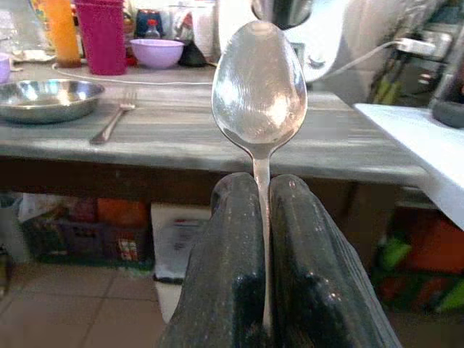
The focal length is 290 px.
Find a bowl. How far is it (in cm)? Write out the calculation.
Pixel: (155, 54)
Endpoints: (134, 54), (181, 54)
Size in the image = 181 - 134 = 47 px
Real size ~ 12.0 cm
Depth = focal length * real size / size in the image = 290 * 12.0 / 47 = 74.0 cm
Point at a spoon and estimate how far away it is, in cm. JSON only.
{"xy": [258, 99], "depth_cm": 12.3}
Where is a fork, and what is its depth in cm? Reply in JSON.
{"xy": [129, 97], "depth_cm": 52.1}
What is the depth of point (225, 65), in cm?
13.0
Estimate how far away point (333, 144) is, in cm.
40.1
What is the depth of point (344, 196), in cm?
38.2
